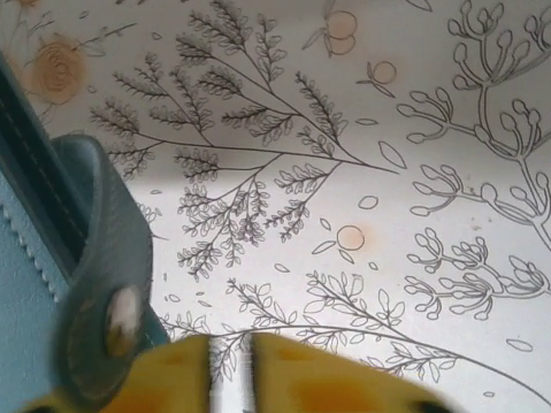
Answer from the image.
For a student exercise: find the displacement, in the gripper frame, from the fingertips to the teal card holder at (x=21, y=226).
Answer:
3.5 cm to the left / 3.4 cm up / 0.5 cm back
